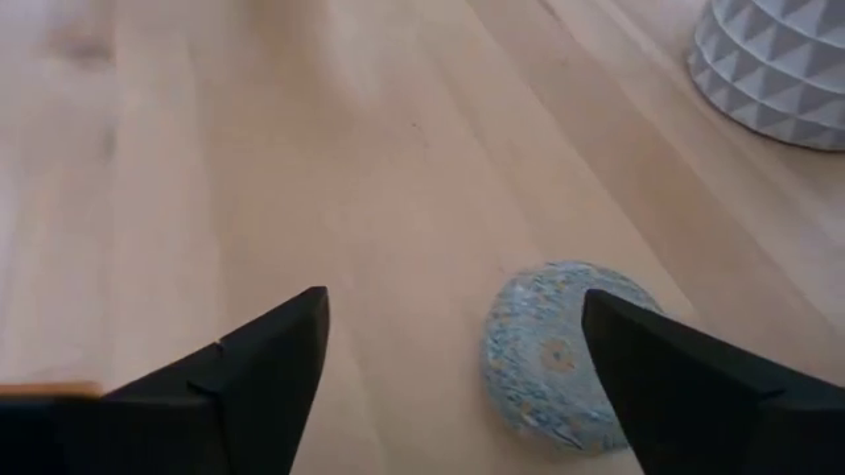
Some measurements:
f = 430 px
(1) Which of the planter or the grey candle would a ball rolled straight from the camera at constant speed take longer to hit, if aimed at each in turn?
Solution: the planter
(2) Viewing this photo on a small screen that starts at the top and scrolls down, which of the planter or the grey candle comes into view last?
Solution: the grey candle
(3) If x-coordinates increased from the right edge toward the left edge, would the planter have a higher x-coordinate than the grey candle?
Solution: no
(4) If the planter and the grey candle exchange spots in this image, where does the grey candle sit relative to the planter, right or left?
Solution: right
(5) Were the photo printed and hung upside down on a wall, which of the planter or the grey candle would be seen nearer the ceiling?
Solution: the grey candle
